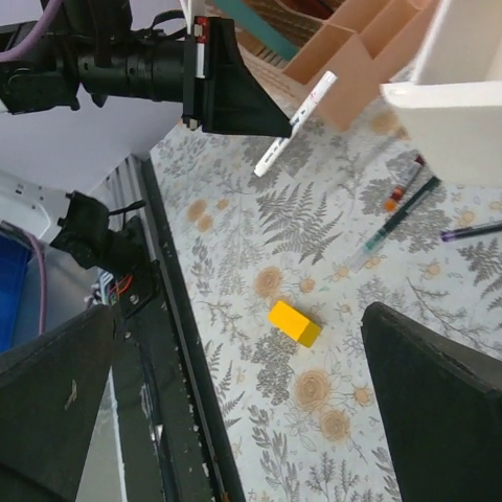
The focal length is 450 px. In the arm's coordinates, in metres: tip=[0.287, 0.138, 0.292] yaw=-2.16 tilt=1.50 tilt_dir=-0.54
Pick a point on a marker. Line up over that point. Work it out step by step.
Marker: at (326, 81)
Where the gripper would land: (474, 454)
Gap right in the picture: about -0.009 m
Gap up in the picture: about 0.312 m
Picture right, in the arm's axes = (cos(yaw), sin(yaw)) = (cos(-2.16), sin(-2.16)) = (-0.556, -0.831)
Picture up, in the arm's axes = (-sin(yaw), cos(yaw)) = (0.831, -0.556)
Move = gap right * picture right + gap up * picture up = -0.009 * (-0.556, -0.831) + 0.312 * (0.831, -0.556) = (0.264, -0.166) m
Goal = tip + move = (0.287, 0.138) + (0.264, -0.166) = (0.551, -0.028) m
Length of the move = sqrt(0.264^2 + (-0.166)^2) = 0.312 m
Lined up before the move (within 0.02 m)? 0.312 >= 0.02, so no
